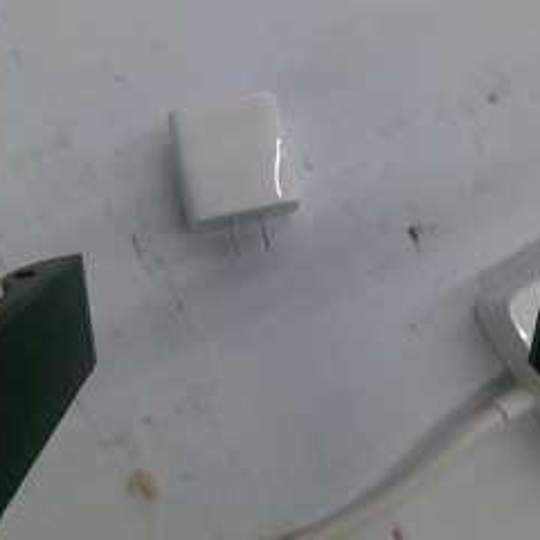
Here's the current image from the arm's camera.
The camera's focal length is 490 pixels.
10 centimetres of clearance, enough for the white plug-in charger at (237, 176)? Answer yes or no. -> Yes
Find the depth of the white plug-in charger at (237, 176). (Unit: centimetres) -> Somewhere near 20.0 centimetres.
